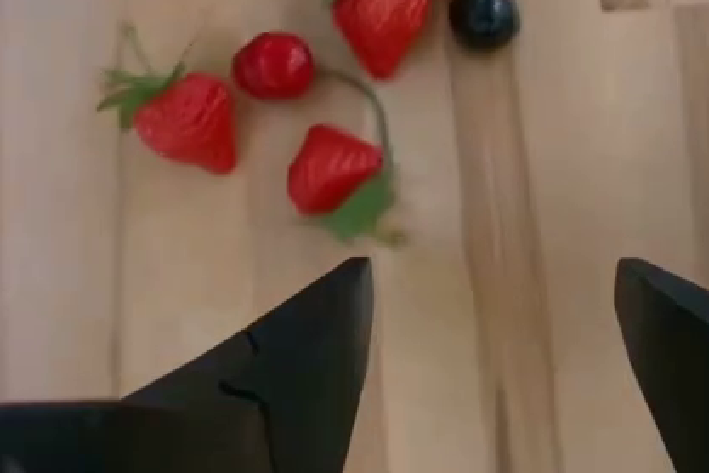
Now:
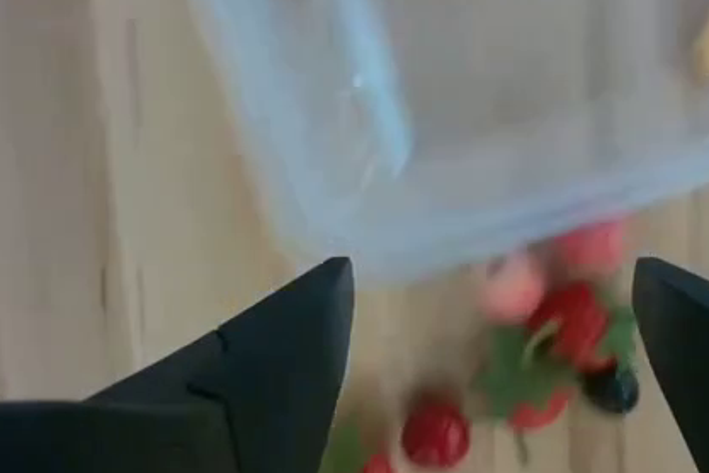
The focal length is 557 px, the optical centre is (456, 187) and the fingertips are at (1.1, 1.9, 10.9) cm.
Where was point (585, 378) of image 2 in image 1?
[450, 1]
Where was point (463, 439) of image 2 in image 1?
[306, 65]
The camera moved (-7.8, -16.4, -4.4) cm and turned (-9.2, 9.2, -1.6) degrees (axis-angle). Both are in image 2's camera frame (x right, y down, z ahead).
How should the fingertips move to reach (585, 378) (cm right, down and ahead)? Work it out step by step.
Match in image 1: (450, 1)
Lens distortion: small
Corrected for the turn = (450, 1) rotated by (9.2, -9.2, 1.6) degrees = (363, -110)
Disparity in y = -110 - 378 = -488 px
Pixels from centre = -110 - 187 = -297 px
Depth = (focal length * move down - pixels from centre * move ahead) / disparity = (557 * (-16.4) - (-297) * (-4.4)) / (-488) = (-9134.8 - 1306.8) / (-488) = -10441.6 / (-488) = 21.4 cm
Right of the camera = (x - centre x) * depth / focal length = (585 - 456) * 21.4 / 557 = 5.0 cm
Down from the camera = (y - centre y) * depth / focal length = (378 - 187) * 21.4 / 557 = 7.3 cm
From the fingertips = (right, down, depth) - fingertips = (5.0, 7.3, 21.4) - (1.1, 1.9, 10.9) = (3.9, 5.4, 10.5) cm
Would the fingertips close on that exact spot? no
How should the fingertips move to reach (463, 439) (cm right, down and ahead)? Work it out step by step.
Match in image 1: (306, 65)
Lens distortion: small
Corrected for the turn = (306, 65) rotated by (9.2, -9.2, 1.6) degrees = (199, -50)
Disparity in y = -50 - 439 = -489 px
Pixels from centre = -50 - 187 = -237 px
Depth = (focal length * move down - pixels from centre * move ahead) / disparity = (557 * (-16.4) - (-237) * (-4.4)) / (-489) = (-9134.8 - 1042.8) / (-489) = -10177.6 / (-489) = 20.8 cm
Right of the camera = (x - centre x) * depth / focal length = (463 - 456) * 20.8 / 557 = 0.3 cm
Down from the camera = (y - centre y) * depth / focal length = (439 - 187) * 20.8 / 557 = 9.4 cm
From the fingertips = (right, down, depth) - fingertips = (0.3, 9.4, 20.8) - (1.1, 1.9, 10.9) = (-0.8, 7.5, 9.9) cm
Would the fingertips close on that exact spot? no
